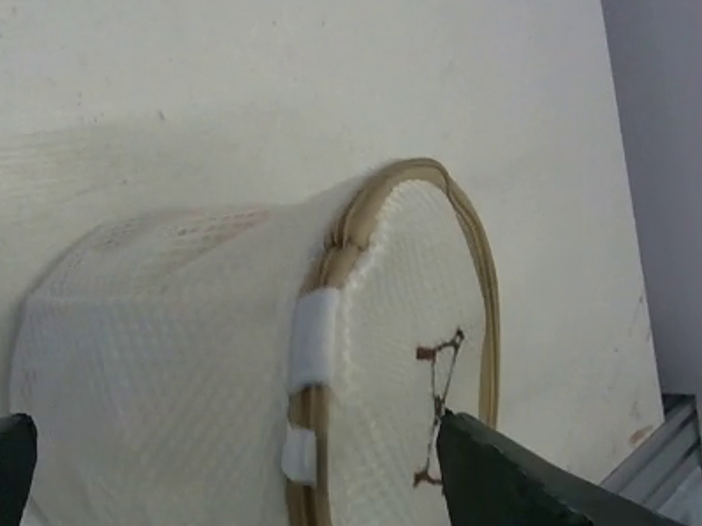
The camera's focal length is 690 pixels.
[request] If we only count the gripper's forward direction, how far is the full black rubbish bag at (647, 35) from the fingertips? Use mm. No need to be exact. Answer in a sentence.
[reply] No full black rubbish bag in view, so I can't say.
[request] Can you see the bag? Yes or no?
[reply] yes
